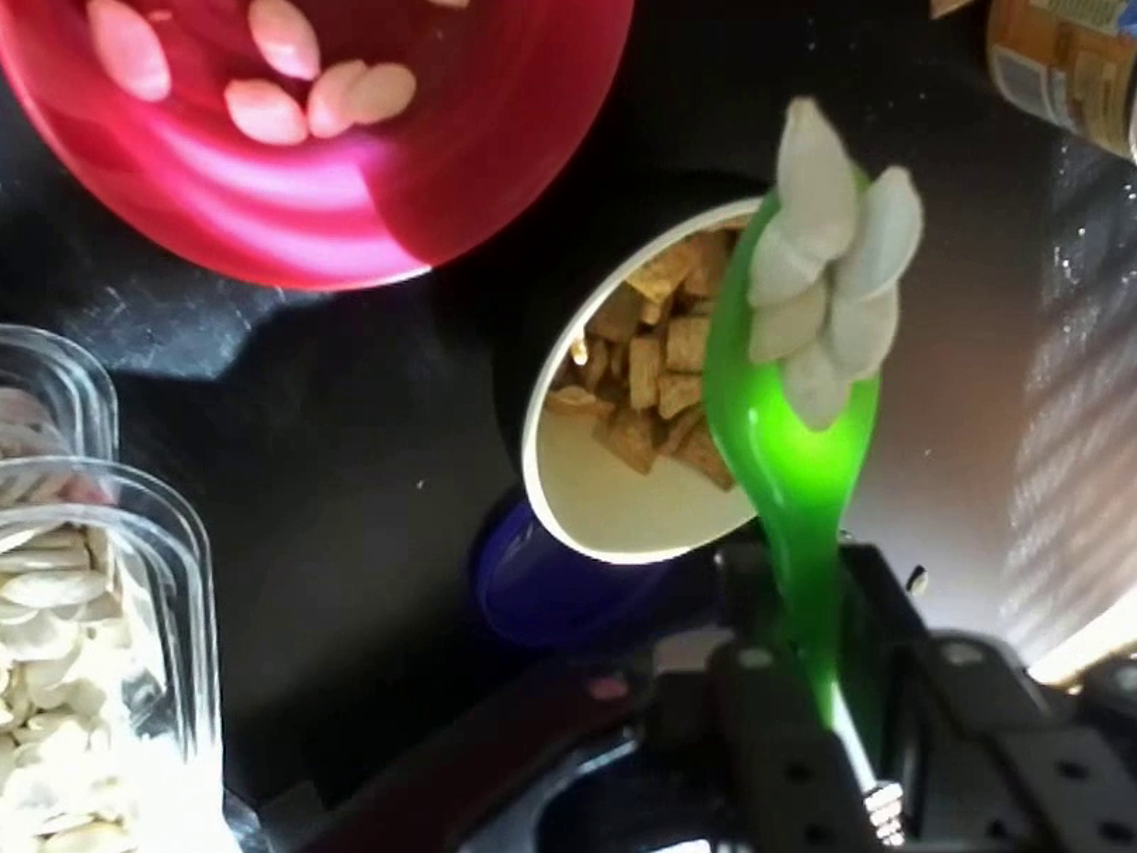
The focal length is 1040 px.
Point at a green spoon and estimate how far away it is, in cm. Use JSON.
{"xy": [797, 465], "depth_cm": 15.7}
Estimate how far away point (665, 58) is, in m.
0.283
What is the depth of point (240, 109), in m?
0.231
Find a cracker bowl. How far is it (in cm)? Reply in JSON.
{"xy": [624, 531], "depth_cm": 30.5}
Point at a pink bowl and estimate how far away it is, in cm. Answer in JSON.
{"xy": [253, 215], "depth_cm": 22.4}
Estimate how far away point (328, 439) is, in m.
0.307
